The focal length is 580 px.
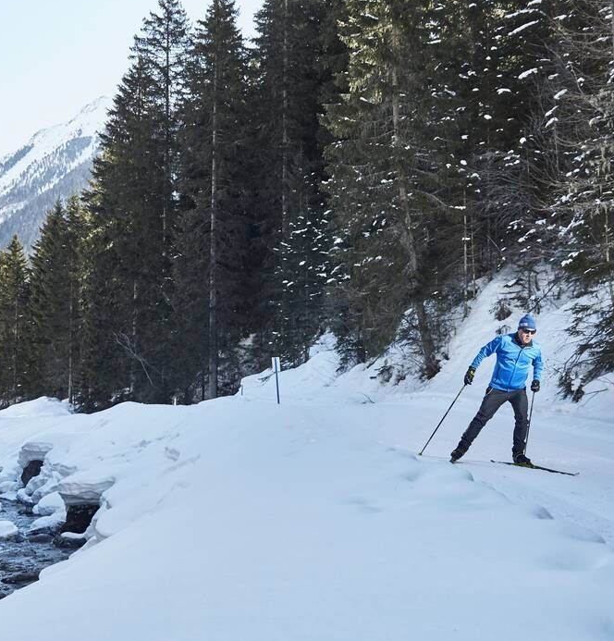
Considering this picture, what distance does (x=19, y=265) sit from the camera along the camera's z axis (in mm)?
51450

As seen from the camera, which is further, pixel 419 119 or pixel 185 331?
pixel 185 331

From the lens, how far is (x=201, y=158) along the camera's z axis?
31.6 metres

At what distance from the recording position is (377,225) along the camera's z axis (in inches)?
904

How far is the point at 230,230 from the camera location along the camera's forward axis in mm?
32762

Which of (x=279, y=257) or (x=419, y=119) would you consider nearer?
(x=419, y=119)

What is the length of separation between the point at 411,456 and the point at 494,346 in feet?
6.42

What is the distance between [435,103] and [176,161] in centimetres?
2144

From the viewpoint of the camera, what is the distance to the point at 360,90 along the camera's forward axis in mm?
20248

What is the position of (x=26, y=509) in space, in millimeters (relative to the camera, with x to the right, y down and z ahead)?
(-7561, 5086, 15726)

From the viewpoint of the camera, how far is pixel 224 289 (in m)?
31.3

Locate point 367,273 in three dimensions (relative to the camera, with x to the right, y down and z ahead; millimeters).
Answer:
(2119, -1647, 20250)

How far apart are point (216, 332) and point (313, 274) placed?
6.04 metres

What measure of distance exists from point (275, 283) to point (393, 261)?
508 inches

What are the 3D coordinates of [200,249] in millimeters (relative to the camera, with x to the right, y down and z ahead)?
(-5759, -3841, 31495)

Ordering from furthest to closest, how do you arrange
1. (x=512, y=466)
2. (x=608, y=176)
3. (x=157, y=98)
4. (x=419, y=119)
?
1. (x=157, y=98)
2. (x=419, y=119)
3. (x=608, y=176)
4. (x=512, y=466)

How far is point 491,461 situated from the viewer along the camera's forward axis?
8147 mm

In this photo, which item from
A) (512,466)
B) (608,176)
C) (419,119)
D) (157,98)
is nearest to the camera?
(512,466)

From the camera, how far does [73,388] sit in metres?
38.6

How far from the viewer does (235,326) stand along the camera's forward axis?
33.4 metres

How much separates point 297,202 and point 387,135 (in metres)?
12.7

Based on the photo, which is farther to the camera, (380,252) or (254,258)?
(254,258)

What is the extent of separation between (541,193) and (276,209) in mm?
17595
